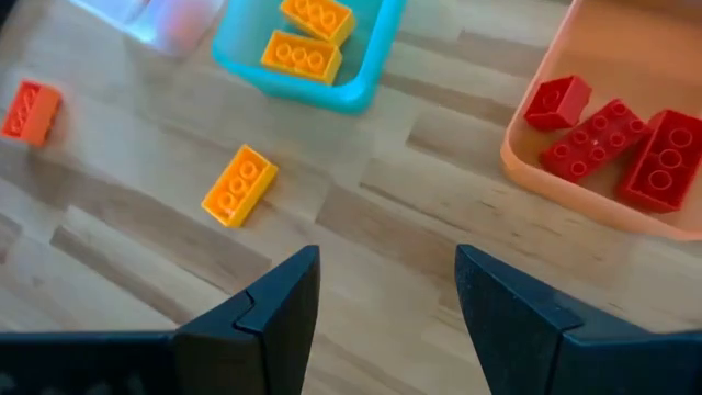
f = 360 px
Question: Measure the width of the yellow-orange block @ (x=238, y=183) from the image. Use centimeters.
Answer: About 3.7 cm.

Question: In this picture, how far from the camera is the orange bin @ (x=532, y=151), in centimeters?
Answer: About 27.9 cm.

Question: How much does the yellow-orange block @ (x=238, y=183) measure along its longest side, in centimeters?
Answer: About 6.6 cm.

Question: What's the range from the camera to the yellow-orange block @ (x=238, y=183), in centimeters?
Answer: About 30.6 cm.

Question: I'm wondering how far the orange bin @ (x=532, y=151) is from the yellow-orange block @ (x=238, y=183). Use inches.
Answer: About 9.5 in.

